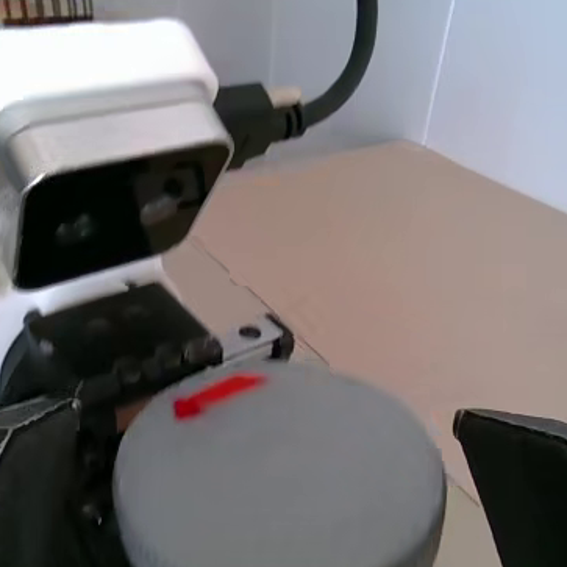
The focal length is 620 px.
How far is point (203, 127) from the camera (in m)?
0.107
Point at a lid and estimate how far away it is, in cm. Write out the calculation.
Pixel: (277, 495)
Edges: (116, 499), (444, 499)
Apparent size = 444 - 116 = 328 px
Physical size: about 4.7 cm
Depth = focal length * physical size / apparent size = 620 * 4.7 / 328 = 8.9 cm
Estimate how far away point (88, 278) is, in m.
0.140
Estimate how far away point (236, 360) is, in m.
0.146
